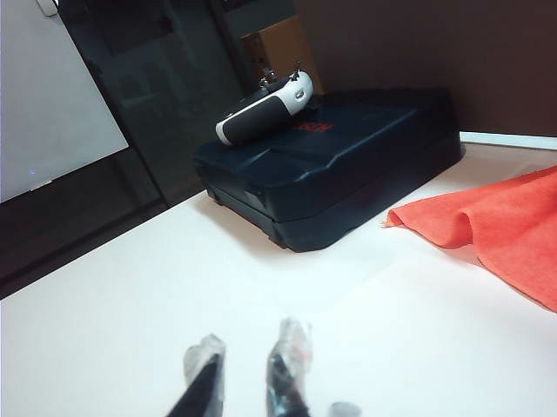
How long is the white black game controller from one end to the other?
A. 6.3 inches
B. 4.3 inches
A

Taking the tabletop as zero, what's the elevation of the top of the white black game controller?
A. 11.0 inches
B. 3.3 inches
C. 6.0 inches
C

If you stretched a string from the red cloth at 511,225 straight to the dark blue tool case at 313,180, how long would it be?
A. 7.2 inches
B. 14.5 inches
A

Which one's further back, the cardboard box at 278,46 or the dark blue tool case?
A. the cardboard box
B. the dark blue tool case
A

